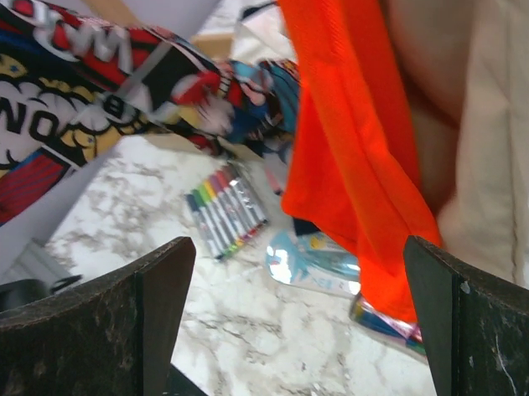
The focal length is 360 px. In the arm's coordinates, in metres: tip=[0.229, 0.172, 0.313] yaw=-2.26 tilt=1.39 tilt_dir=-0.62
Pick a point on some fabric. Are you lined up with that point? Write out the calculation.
Fabric: pixel (396, 166)
Where the gripper would land if lowered vertically: (402, 334)
Gap right in the image ≈ 0.034 m
Gap up in the image ≈ 0.083 m
Image right, in the arm's axes = (cos(yaw), sin(yaw)) = (cos(-2.26), sin(-2.26)) = (-0.636, -0.772)
Image up, in the arm's axes = (-sin(yaw), cos(yaw)) = (0.772, -0.636)
Move = gap right · image right + gap up · image up = 0.034 · (-0.636, -0.772) + 0.083 · (0.772, -0.636) = (0.042, -0.079) m
Target = tip + move = (0.229, 0.172) + (0.042, -0.079) = (0.271, 0.093) m
Distance to move = √(0.042² + (-0.079)²) = 0.089 m
Lined up (within 0.02 m)? 0.089 ≥ 0.02, so no
